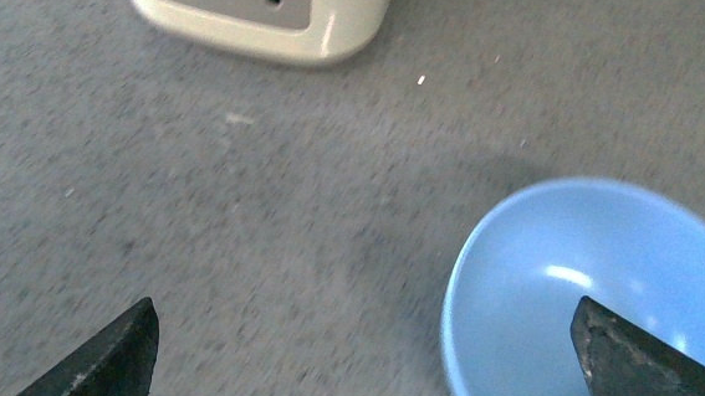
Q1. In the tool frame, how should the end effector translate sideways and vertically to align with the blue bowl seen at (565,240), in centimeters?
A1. 11.1 right, 6.0 down

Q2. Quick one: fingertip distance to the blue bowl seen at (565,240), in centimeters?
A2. 17.3

